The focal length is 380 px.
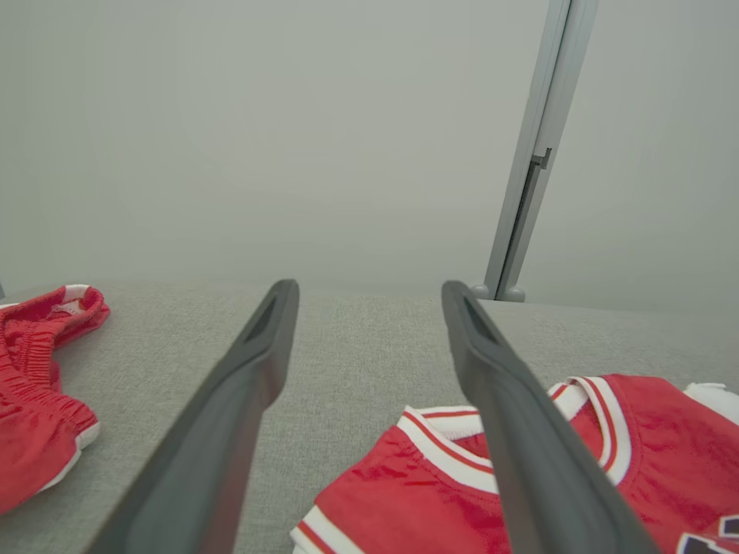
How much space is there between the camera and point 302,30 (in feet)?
1.748

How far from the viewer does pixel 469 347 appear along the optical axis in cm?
8.2

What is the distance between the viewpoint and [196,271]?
0.711 m

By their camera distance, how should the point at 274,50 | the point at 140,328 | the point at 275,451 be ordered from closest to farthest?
the point at 275,451 → the point at 140,328 → the point at 274,50

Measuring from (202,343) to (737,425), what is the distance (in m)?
0.376

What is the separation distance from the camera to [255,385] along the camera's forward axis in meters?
0.076

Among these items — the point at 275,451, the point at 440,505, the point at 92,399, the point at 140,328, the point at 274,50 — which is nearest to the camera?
the point at 440,505

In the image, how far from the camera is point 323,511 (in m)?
0.181

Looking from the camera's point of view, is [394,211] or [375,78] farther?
[394,211]

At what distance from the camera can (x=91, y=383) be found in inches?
10.33

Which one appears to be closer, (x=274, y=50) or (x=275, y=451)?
(x=275, y=451)

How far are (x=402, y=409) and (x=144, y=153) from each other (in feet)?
1.996

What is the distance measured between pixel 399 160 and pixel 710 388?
0.488 meters

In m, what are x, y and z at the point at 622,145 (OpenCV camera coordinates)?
(0.415, -0.217, 0.591)

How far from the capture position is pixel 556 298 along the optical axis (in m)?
0.726

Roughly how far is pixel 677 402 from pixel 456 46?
0.525m

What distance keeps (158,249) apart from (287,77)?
0.388 metres

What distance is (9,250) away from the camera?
70.4 cm

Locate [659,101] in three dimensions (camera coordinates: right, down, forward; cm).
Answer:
(45.7, -27.7, 55.9)

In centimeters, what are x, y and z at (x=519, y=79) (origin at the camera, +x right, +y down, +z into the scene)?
(22.8, -30.1, 55.5)

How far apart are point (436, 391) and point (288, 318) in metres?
0.207

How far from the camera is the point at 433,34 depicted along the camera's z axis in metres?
0.531

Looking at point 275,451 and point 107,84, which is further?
point 107,84
